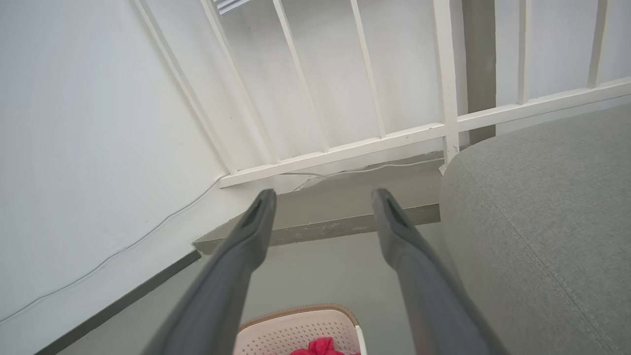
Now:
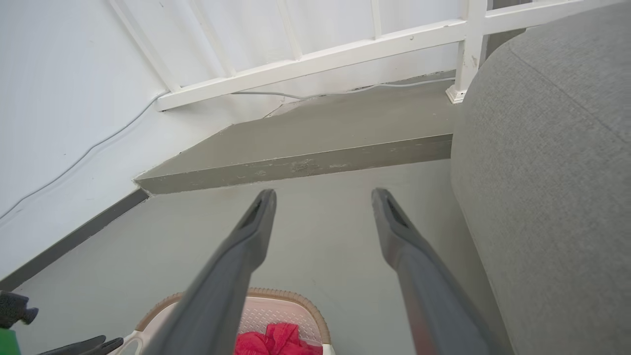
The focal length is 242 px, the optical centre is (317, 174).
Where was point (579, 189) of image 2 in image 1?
[486, 234]
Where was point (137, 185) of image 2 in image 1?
[194, 247]
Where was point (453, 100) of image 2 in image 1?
[444, 175]
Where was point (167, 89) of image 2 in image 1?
[228, 173]
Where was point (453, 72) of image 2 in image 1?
[444, 153]
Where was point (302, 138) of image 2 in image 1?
[330, 207]
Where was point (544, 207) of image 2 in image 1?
[476, 245]
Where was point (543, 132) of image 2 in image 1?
[471, 206]
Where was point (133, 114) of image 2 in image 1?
[201, 190]
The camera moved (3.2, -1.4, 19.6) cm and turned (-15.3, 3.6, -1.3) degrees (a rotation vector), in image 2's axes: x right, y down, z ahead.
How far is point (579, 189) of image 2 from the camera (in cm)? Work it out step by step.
Same point in image 1: (486, 234)
Lens distortion: too large to triangulate
Depth: about 15.4 cm
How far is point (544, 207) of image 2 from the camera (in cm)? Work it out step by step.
Same point in image 1: (476, 245)
Lens distortion: too large to triangulate
Depth: about 17.8 cm
